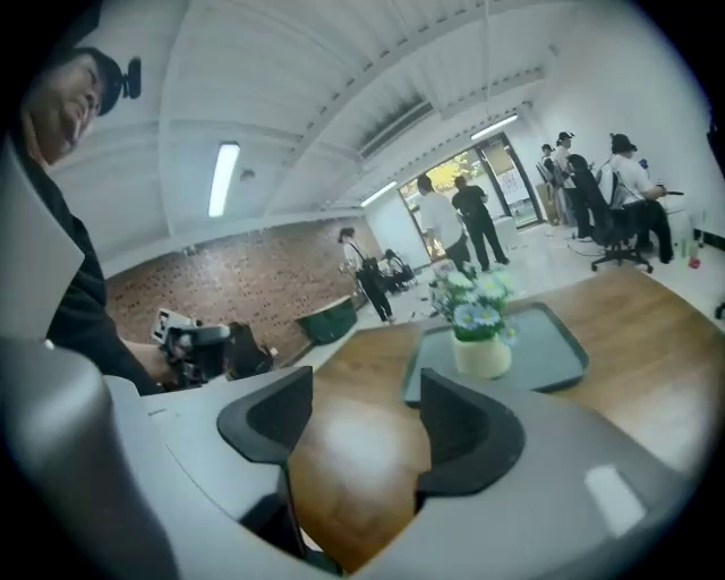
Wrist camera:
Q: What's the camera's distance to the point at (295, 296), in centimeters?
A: about 316.0 centimeters
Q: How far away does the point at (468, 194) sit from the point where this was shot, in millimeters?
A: about 2225 millimeters
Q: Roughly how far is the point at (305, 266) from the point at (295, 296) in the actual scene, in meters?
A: about 0.705 meters
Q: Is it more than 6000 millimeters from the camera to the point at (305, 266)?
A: no
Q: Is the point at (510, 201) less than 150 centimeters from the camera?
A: no
